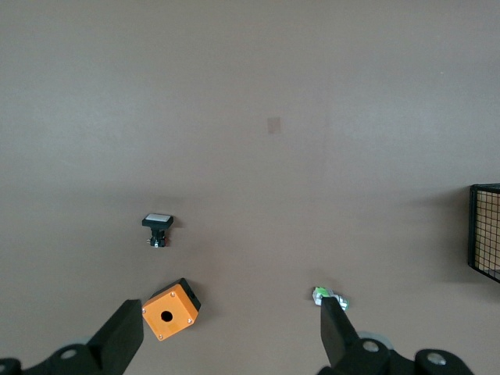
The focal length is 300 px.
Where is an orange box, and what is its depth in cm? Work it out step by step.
Pixel: (170, 310)
Edges: (148, 324), (194, 295)
Size in pixels = sqrt((194 - 148)^2 + (324 - 295)^2) = 54 px
Physical size ≈ 9.6 cm
Depth = focal length * physical size / size in pixels = 300 * 9.6 / 54 = 53.3 cm
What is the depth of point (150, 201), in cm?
58.8
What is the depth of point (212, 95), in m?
0.557
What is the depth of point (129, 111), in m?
0.567
